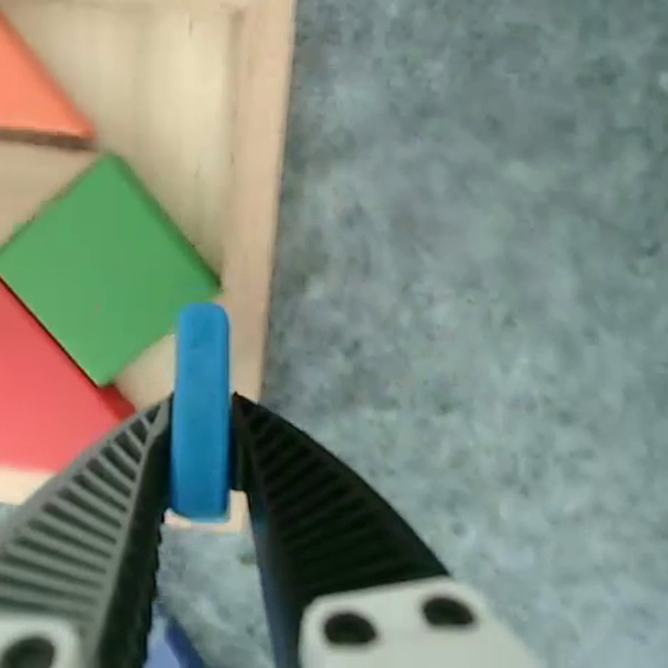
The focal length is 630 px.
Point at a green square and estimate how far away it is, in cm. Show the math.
Position in the image: (100, 265)
Endpoints: (50, 204), (158, 338)
Size in the image = √((158 − 50)² + (338 − 204)²) = 172 px
Actual size ≈ 3.5 cm
Distance = focal length × actual size ÷ size in the image = 630 × 3.5 ÷ 172 = 12.8 cm
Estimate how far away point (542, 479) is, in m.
0.147
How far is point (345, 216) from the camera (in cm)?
13.4
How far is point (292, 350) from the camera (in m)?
0.144
